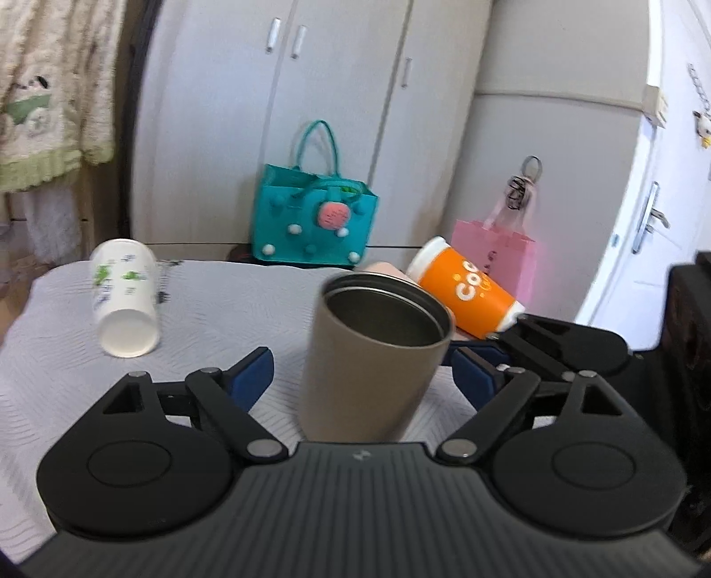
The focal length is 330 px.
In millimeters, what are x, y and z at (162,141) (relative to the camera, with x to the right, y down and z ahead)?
(-492, -332, 676)

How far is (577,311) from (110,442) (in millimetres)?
918

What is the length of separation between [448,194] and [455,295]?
934mm

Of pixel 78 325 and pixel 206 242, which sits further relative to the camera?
pixel 206 242

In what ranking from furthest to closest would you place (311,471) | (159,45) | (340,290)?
(159,45), (340,290), (311,471)

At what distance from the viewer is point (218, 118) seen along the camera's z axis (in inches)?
28.38

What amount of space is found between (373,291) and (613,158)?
31.82 inches

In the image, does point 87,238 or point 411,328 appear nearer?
point 411,328

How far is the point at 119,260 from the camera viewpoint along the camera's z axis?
21.3 centimetres

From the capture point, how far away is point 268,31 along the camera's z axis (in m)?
0.660

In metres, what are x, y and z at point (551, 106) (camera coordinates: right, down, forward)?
(0.570, -0.497, 0.772)

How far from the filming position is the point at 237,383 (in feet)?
0.353

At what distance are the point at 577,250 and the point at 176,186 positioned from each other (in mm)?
1061

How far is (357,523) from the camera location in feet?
0.134

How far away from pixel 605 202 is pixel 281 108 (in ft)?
2.863

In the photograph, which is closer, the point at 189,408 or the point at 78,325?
the point at 189,408

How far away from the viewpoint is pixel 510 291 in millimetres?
845

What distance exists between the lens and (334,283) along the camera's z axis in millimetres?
184

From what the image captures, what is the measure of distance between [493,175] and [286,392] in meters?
1.020

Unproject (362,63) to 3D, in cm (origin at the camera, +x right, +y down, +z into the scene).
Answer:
(0.9, -60.4, 81.6)

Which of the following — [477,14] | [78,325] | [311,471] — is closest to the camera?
[311,471]

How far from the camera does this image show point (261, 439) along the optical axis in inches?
2.45

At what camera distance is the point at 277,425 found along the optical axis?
19.9 centimetres
